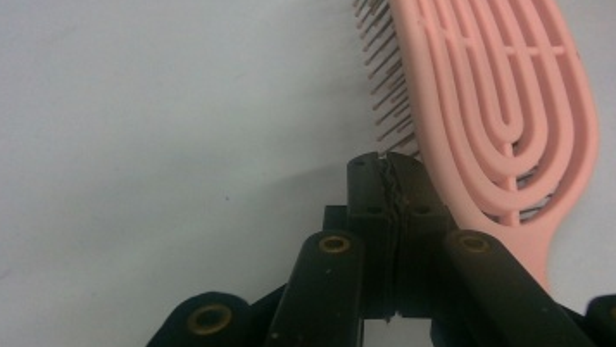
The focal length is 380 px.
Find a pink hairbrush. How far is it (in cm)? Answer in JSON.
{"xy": [485, 104], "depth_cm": 9.5}
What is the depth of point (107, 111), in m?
0.149
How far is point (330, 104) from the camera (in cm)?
15.0
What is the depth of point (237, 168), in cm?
14.0
